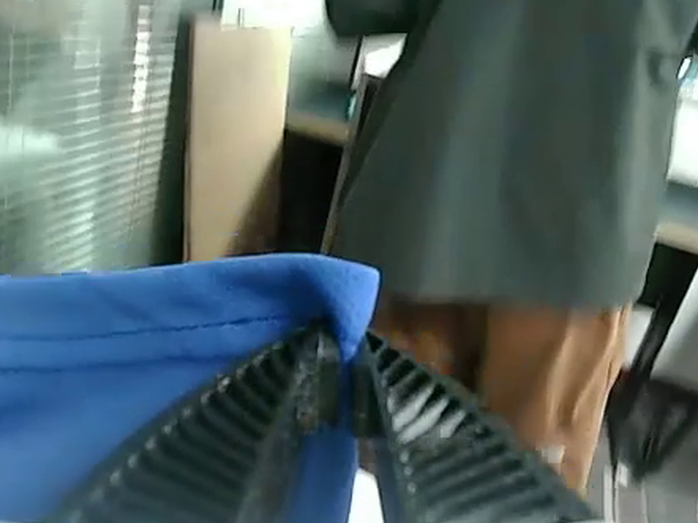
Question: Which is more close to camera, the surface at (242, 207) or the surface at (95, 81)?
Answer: surface at (95, 81)

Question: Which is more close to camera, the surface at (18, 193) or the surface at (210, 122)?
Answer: surface at (18, 193)

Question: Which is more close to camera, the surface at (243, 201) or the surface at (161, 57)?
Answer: surface at (161, 57)

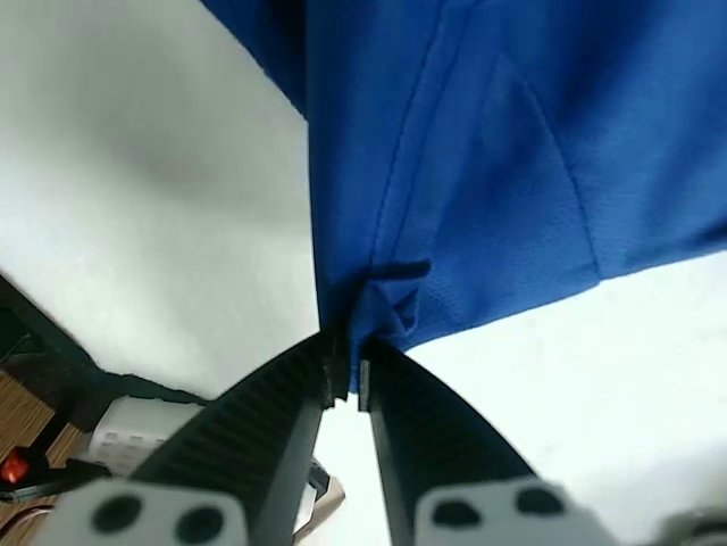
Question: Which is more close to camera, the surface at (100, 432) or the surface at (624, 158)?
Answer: surface at (624, 158)

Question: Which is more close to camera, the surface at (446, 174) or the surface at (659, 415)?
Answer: surface at (446, 174)

